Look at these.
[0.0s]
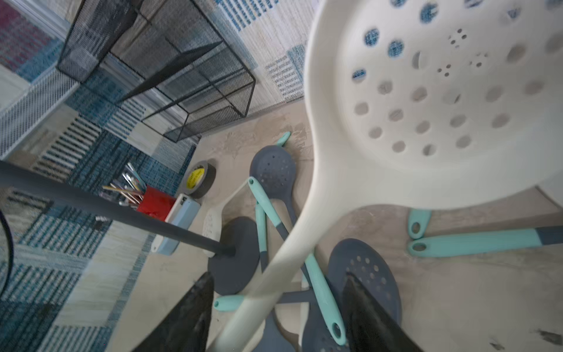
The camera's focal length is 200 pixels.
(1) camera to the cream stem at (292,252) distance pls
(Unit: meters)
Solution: 0.083 m
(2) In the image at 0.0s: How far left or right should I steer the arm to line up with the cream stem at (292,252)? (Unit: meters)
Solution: right by 0.005 m
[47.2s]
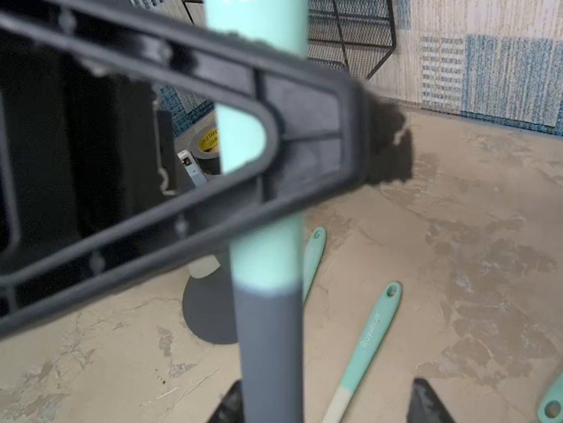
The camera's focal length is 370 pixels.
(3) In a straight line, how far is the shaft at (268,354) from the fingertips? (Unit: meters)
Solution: 0.031 m
